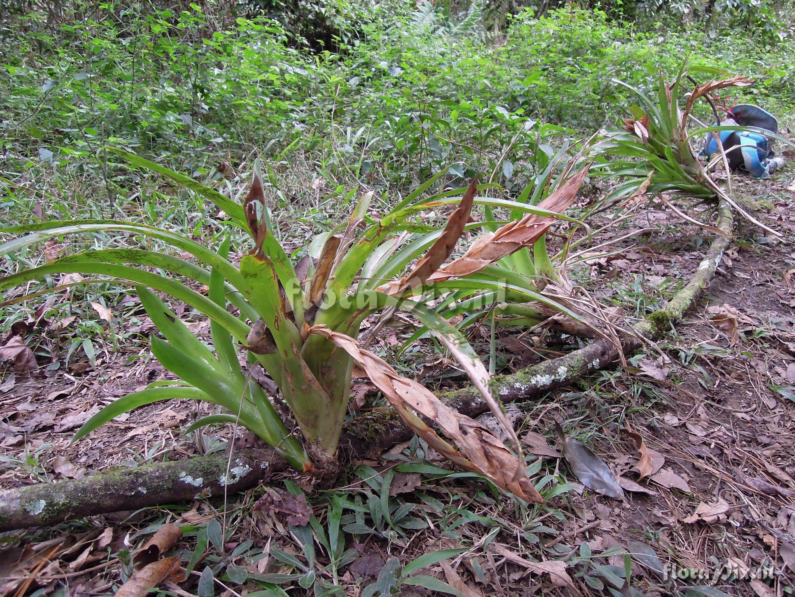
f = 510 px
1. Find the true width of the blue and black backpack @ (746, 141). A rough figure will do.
31 centimetres
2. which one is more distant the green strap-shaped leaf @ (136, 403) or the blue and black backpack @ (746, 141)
the blue and black backpack
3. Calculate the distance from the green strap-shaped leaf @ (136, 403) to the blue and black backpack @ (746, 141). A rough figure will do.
238 centimetres
